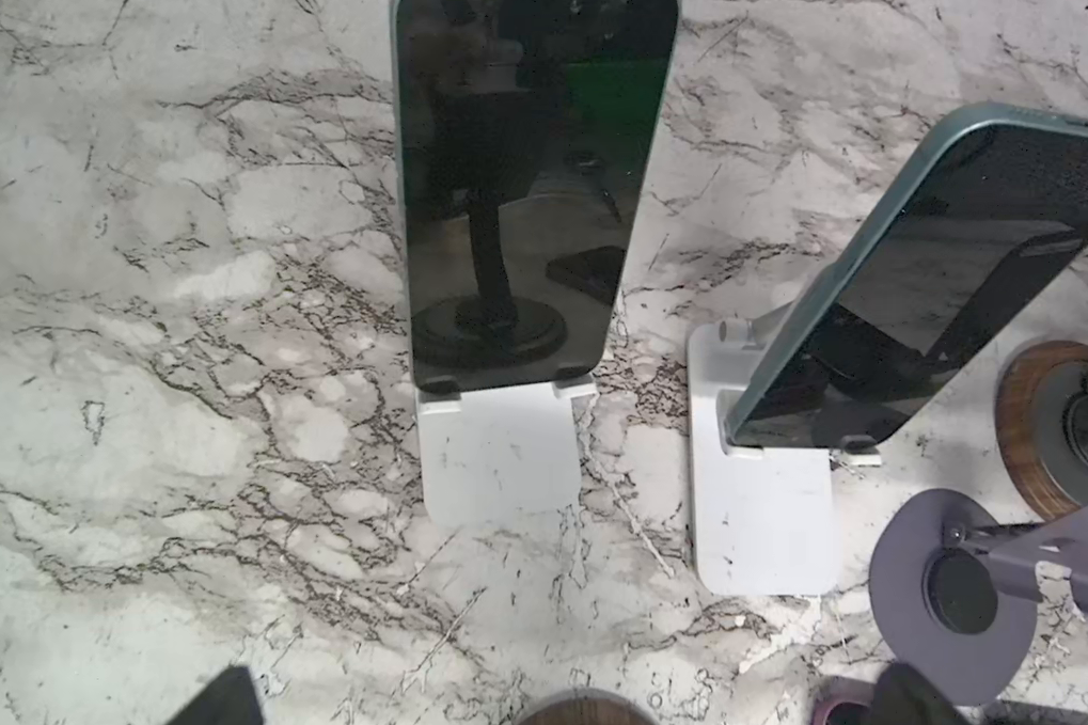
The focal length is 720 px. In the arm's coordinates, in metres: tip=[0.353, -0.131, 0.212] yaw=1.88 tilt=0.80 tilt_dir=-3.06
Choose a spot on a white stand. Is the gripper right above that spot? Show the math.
White stand: pixel (500, 454)
Where the gripper would land: (438, 592)
Error right in the image ≈ 0.022 m
Error up in the image ≈ 0.051 m
Image right, in the arm's axes = (cos(yaw), sin(yaw)) = (cos(1.88), sin(1.88)) = (-0.304, 0.953)
Image up, in the arm's axes = (-sin(yaw), cos(yaw)) = (-0.953, -0.304)
Move = error right × image right + error up × image up = 0.022 × (-0.304, 0.953) + 0.051 × (-0.953, -0.304) = (-0.055, 0.005) m
Target = tip + move = (0.353, -0.131) + (-0.055, 0.005) = (0.298, -0.126) m
Distance to move = √((-0.055)² + 0.005²) = 0.055 m
Lined up (within 0.02 m)? 0.055 ≥ 0.02, so no
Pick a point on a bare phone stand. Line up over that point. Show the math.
Bare phone stand: pixel (955, 592)
Where the gripper would land: (438, 592)
Error right in the image ≈ 0.229 m
Error up in the image ≈ -0.003 m
Image right, in the arm's axes = (cos(yaw), sin(yaw)) = (cos(1.88), sin(1.88)) = (-0.304, 0.953)
Image up, in the arm's axes = (-sin(yaw), cos(yaw)) = (-0.953, -0.304)
Move = error right × image right + error up × image up = 0.229 × (-0.304, 0.953) + (-0.003) × (-0.953, -0.304) = (-0.067, 0.219) m
Target = tip + move = (0.353, -0.131) + (-0.067, 0.219) = (0.286, 0.088) m
Distance to move = √((-0.067)² + 0.219²) = 0.229 m
Already lined up (within 0.02 m)? 0.229 ≥ 0.02, so no
